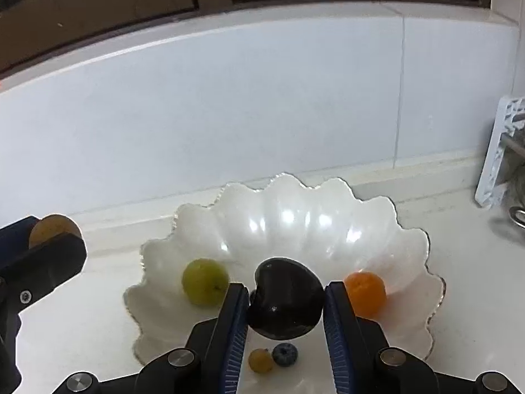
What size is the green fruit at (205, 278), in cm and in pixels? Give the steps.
Actual size ~ 4.7 cm
Opposite edges: (205, 258), (205, 306)
Apparent size = 306 - 258 = 48 px
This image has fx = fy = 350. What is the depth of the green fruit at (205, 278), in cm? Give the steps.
Distance = focal length * actual size / apparent size = 350 * 4.7 / 48 = 34.3 cm
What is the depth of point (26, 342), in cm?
30.5
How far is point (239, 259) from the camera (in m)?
0.385
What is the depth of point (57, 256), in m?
0.109
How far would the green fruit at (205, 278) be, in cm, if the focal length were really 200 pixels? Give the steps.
Distance = focal length * actual size / apparent size = 200 * 4.7 / 48 = 19.6 cm
